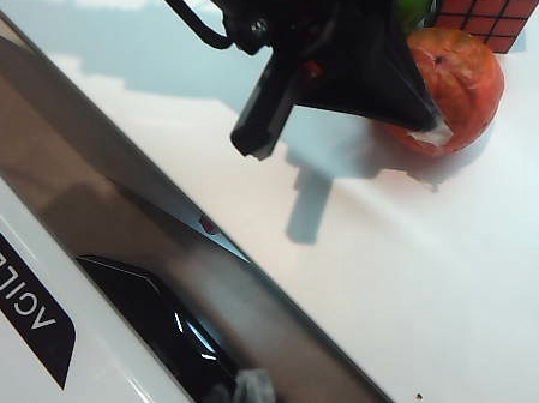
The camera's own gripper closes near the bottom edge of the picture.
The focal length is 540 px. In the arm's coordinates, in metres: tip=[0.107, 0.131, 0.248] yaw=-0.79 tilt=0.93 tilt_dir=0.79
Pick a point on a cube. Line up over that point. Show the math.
Cube: at (492, 10)
Spot straight below the gripper: (288, 398)
Gap right in the image ≈ 0.129 m
Gap up in the image ≈ 0.224 m
Image right, in the arm's axes = (cos(yaw), sin(yaw)) = (cos(-0.79), sin(-0.79)) = (0.704, -0.710)
Image up, in the arm's axes = (-sin(yaw), cos(yaw)) = (0.710, 0.704)
Move = gap right · image right + gap up · image up = 0.129 · (0.704, -0.710) + 0.224 · (0.710, 0.704) = (0.250, 0.066) m
Target = tip + move = (0.107, 0.131) + (0.250, 0.066) = (0.357, 0.197) m
Distance to move = √(0.250² + 0.066²) = 0.259 m
Lined up before the move (within 0.02 m)? 0.259 ≥ 0.02, so no
